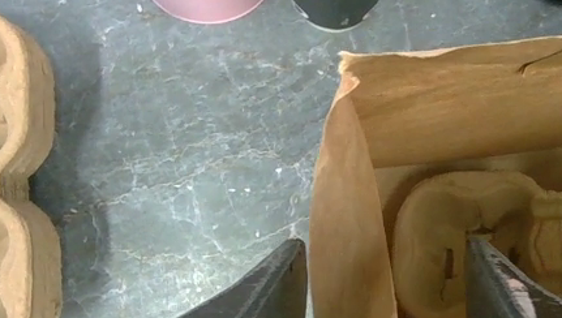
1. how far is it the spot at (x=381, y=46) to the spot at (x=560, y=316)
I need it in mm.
357 millimetres
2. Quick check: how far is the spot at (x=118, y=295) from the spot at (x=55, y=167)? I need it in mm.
100 millimetres
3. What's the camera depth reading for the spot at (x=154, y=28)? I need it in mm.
438 millimetres
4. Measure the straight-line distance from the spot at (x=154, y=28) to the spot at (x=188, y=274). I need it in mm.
180 millimetres
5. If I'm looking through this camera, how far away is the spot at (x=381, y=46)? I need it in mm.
423 millimetres
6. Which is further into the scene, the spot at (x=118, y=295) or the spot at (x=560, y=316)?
the spot at (x=118, y=295)
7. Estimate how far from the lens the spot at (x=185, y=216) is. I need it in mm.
419 millimetres
